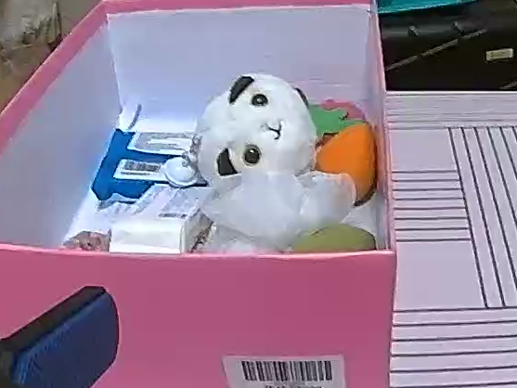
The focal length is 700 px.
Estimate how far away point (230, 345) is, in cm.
26.3
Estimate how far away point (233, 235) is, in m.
0.351
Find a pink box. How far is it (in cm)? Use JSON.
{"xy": [223, 319], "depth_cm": 25.5}
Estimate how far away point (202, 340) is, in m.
0.262
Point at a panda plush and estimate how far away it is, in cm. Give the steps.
Position in the image: (259, 126)
Opposite edges: (195, 137), (311, 117)
Apparent size = sqrt((311 - 195)**2 + (137 - 117)**2) = 118 px
Real size ~ 6.7 cm
Distance from the camera = focal length * real size / apparent size = 700 * 6.7 / 118 = 39.7 cm
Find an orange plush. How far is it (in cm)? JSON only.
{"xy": [347, 151], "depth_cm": 42.5}
